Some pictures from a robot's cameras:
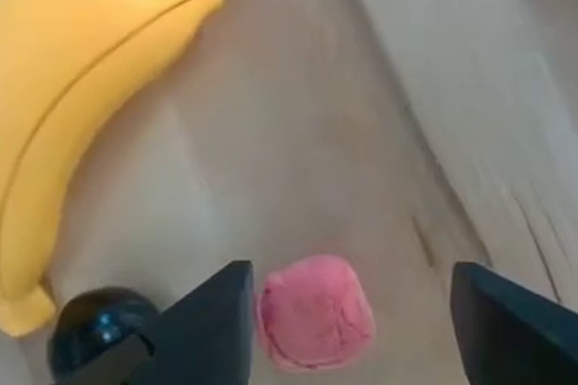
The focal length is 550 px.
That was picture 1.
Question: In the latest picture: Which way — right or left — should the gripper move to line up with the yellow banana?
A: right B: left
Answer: B: left

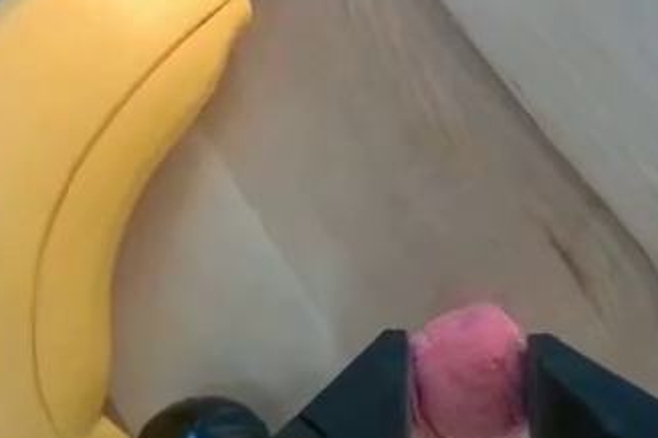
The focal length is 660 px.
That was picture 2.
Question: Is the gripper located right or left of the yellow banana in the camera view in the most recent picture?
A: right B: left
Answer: A: right

